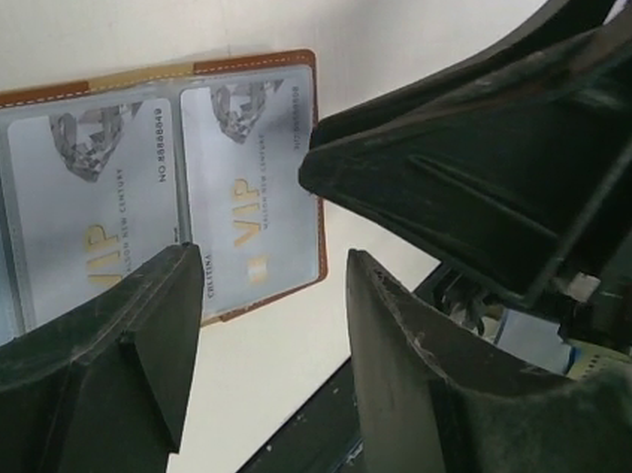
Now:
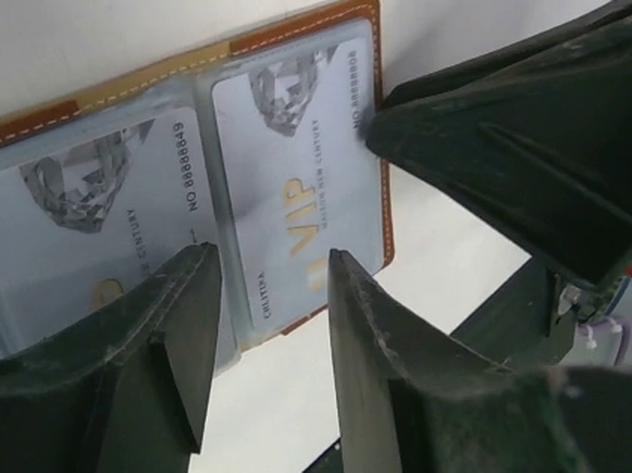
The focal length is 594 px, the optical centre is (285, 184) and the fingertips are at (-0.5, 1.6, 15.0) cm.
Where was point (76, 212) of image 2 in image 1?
[82, 162]
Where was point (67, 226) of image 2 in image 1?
[74, 171]
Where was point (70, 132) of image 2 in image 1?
[84, 101]
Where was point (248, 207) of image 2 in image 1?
[202, 194]
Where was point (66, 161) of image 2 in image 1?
[80, 119]
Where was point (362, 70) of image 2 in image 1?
[302, 103]
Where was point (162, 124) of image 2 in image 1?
[147, 107]
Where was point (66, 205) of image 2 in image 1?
[75, 154]
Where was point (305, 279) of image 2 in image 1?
[246, 271]
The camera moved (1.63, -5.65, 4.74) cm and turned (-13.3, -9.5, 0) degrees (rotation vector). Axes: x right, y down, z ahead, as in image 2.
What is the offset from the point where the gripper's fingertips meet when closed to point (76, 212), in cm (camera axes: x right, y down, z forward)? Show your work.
Same point in image 1: (82, 162)
Lens distortion: small
Without the rotation = (82, 162) rotated by (13.3, 9.5, 0) degrees = (182, 24)
Disparity in y = 24 − 212 = -188 px
Pixels from centre = 24 − 184 = -160 px
Depth = (focal length × move down − pixels from centre × move ahead) / disparity = (594 × (-5.65) − (-160) × 4.74) / (-188) = (-3356.1 − (-758.4)) / (-188) = -2597.7 / (-188) = 13.8 cm
Right of the camera = (x − centre x) × depth / focal length = (76 − 285) × 13.8 / 594 = -4.9 cm
Down from the camera = (y − centre y) × depth / focal length = (212 − 184) × 13.8 / 594 = 0.7 cm
From the fingertips = (right, down, depth) − fingertips = (-4.9, 0.7, 13.8) − (-0.5, 1.6, 15.0) = (-4.4, -0.9, -1.2) cm
If I closed now, would that point be between the fingertips? maybe
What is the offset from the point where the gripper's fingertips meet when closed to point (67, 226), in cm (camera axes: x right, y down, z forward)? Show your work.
Same point in image 1: (74, 171)
Lens distortion: small
Without the rotation = (74, 171) rotated by (13.3, 9.5, 0) degrees = (175, 33)
Disparity in y = 33 − 226 = -193 px
Pixels from centre = 33 − 184 = -151 px
Depth = (focal length × move down − pixels from centre × move ahead) / disparity = (594 × (-5.65) − (-151) × 4.74) / (-193) = (-3356.1 − (-715.74)) / (-193) = -2640.36 / (-193) = 13.7 cm
Right of the camera = (x − centre x) × depth / focal length = (67 − 285) × 13.7 / 594 = -5.0 cm
Down from the camera = (y − centre y) × depth / focal length = (226 − 184) × 13.7 / 594 = 1.0 cm
From the fingertips = (right, down, depth) − fingertips = (-5.0, 1.0, 13.7) − (-0.5, 1.6, 15.0) = (-4.5, -0.6, -1.3) cm
If I closed now, would that point be between the fingertips? maybe
